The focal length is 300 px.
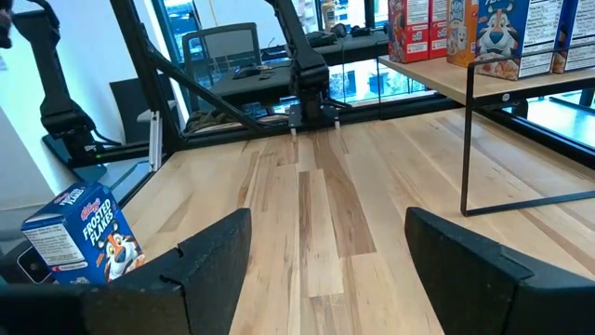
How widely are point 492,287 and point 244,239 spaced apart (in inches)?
2.67

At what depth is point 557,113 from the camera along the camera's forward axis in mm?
558

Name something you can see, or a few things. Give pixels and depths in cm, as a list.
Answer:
- loose orange box (460,33): 42.8 cm

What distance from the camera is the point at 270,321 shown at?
28.0cm

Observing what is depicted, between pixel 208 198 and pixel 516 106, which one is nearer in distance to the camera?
pixel 208 198

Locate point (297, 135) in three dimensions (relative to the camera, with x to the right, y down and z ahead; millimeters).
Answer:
(-14, -78, 727)

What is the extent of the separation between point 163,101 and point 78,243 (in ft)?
1.659

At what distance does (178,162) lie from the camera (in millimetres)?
692

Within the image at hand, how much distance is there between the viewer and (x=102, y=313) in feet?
0.129

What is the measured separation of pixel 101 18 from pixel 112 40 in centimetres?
22.1

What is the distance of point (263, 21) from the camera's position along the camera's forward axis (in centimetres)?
320.0

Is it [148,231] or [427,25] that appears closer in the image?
[148,231]

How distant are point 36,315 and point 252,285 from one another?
30.8cm

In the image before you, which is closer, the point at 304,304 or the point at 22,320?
the point at 22,320

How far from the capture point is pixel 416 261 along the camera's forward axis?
0.318ft

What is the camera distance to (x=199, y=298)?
66mm

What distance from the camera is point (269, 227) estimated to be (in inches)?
16.28

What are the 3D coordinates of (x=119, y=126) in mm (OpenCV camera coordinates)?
(-2159, -487, 3509)
